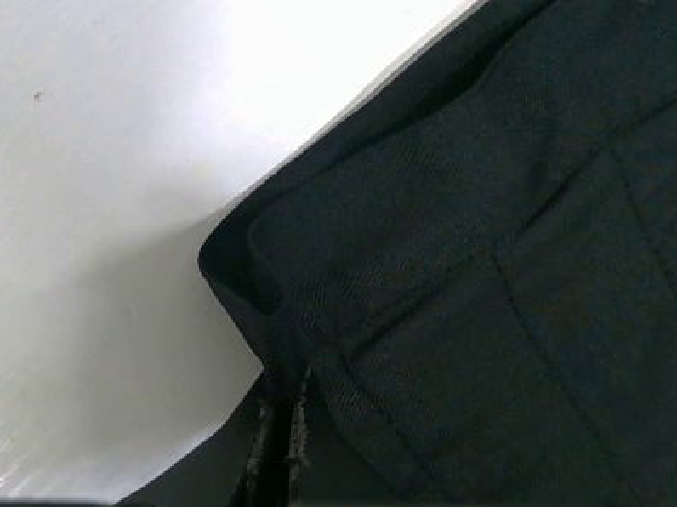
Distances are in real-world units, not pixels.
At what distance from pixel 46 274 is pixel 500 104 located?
0.346 feet

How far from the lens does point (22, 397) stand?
0.13m

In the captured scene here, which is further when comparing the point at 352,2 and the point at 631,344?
the point at 631,344

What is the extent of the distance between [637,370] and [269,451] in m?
0.12

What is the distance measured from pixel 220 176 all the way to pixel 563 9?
89 mm

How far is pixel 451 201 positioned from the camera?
154mm

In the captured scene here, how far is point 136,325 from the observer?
136mm

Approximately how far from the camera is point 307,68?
0.464ft

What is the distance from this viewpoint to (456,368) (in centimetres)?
16.1

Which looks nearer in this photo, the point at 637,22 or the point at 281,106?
the point at 281,106

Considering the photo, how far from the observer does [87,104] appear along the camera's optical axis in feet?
0.41

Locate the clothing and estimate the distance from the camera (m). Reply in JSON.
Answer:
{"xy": [587, 266], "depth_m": 0.171}

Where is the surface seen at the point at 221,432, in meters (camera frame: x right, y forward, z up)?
(-0.018, 0.103, -0.028)

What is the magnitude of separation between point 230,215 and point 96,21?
0.04 m

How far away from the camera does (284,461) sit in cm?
9.6

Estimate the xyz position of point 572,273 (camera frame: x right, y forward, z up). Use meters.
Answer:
(0.059, 0.169, -0.005)

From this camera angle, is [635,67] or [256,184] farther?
[635,67]

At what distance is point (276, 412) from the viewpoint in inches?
4.46
